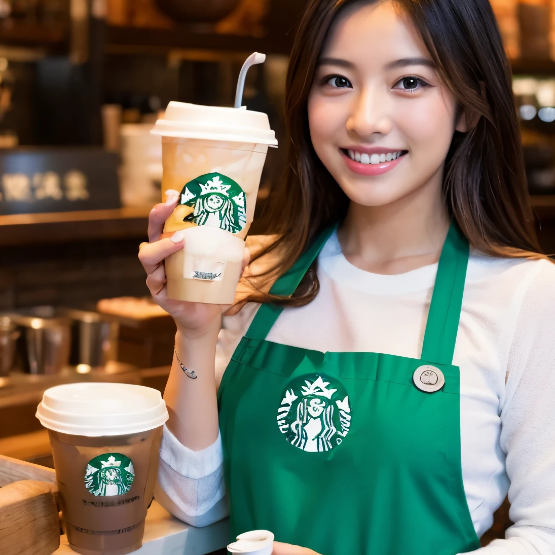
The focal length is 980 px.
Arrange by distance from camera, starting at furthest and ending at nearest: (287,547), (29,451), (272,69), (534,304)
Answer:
(272,69) → (29,451) → (534,304) → (287,547)

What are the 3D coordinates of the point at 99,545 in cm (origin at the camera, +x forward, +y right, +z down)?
(123, -23, 34)

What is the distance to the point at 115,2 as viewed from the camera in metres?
4.00

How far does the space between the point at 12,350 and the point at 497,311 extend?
83.9 inches

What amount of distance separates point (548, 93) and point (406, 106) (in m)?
4.29

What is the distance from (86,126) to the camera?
3.65 m

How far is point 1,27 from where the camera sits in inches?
133

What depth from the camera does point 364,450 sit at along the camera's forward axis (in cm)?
128

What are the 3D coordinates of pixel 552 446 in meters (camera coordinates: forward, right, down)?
(1.25, 0.35, 0.22)

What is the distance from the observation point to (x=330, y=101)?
1.36 meters

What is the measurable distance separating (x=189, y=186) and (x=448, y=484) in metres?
0.51

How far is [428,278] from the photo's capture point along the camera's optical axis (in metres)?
1.42

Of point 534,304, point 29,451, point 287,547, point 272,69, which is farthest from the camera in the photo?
point 272,69

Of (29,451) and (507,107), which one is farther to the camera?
(29,451)

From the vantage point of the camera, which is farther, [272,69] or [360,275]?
[272,69]

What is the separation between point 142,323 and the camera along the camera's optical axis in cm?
318

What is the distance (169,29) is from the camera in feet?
12.8

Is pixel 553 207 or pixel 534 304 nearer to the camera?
pixel 534 304

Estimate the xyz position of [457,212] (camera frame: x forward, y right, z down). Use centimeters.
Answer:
(146, 27, -10)

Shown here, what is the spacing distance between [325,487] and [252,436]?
5.1 inches

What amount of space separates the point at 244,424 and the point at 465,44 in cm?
61

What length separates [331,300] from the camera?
1.46 m

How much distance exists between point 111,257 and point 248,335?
2.69 metres
